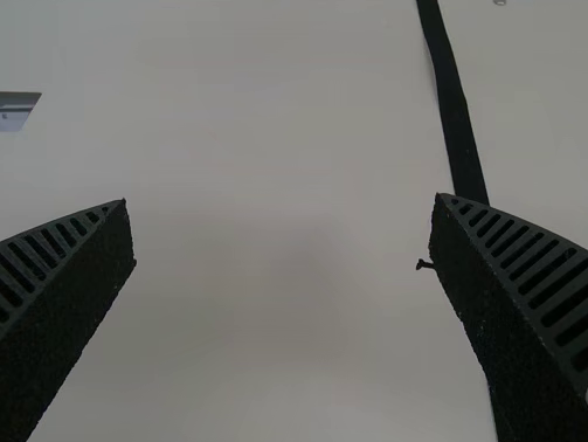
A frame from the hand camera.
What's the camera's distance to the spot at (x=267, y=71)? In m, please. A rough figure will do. The camera is 0.43 m from the spot at (x=267, y=71).
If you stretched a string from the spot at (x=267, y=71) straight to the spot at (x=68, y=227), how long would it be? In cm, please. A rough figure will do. ~36 cm
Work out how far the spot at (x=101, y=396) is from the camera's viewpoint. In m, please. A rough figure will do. 0.26 m.
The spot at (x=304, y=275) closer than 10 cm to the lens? no
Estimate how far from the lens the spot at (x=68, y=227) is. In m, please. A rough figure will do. The camera is 0.10 m from the spot at (x=68, y=227).
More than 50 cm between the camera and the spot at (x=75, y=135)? no
